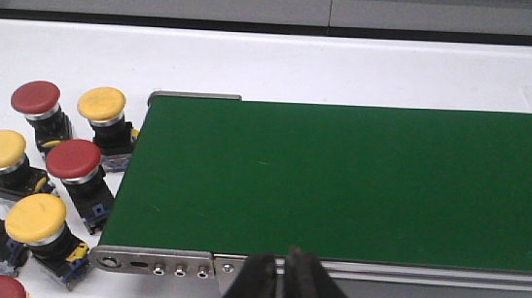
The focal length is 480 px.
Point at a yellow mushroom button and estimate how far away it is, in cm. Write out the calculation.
Location: (101, 104)
Endpoints: (78, 104), (124, 104)
Apparent span = 124 − 78 = 46 px
Actual span ≈ 3.7 cm
Depth = focal length × actual span / apparent span = 480 × 3.7 / 46 = 38.6 cm
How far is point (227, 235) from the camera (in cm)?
31.5
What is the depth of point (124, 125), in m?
0.411
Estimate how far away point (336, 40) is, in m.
0.572
